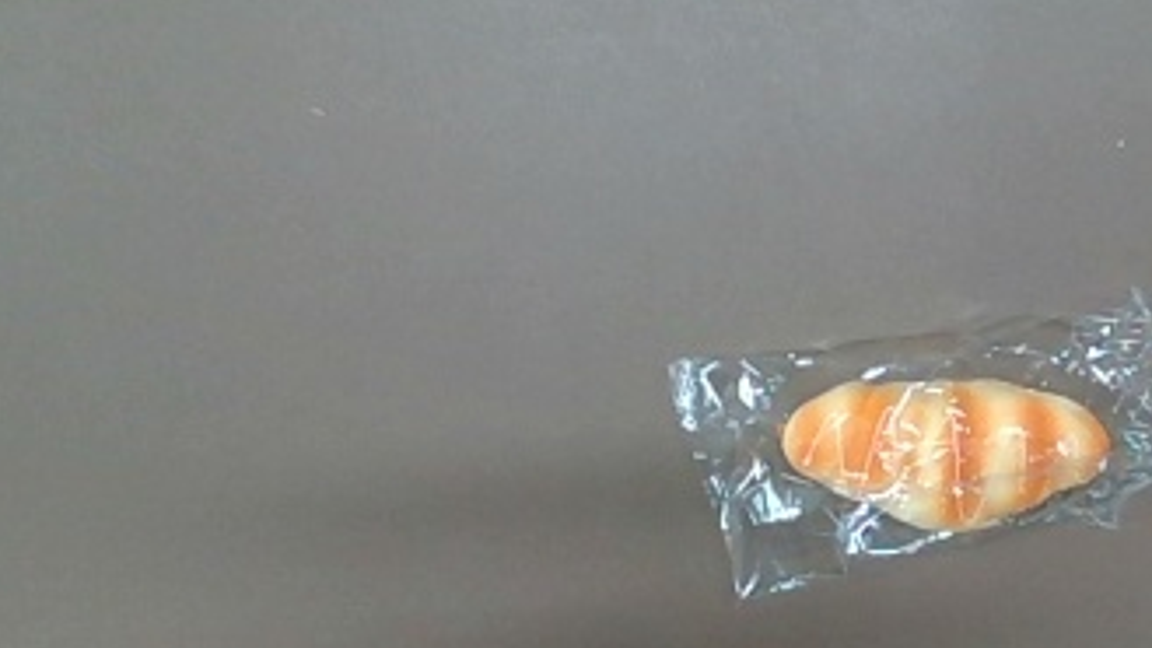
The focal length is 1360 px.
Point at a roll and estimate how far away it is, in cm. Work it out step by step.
Pixel: (950, 446)
Edge pixels: (789, 462), (1111, 452)
Span in pixels = √((1111 − 789)² + (462 − 452)²) = 322 px
Real span ≈ 13.1 cm
Depth = focal length × real span ÷ span in pixels = 1360 × 13.1 ÷ 322 = 55.3 cm
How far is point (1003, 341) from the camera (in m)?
0.558
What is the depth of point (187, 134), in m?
0.551
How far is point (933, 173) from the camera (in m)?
0.552
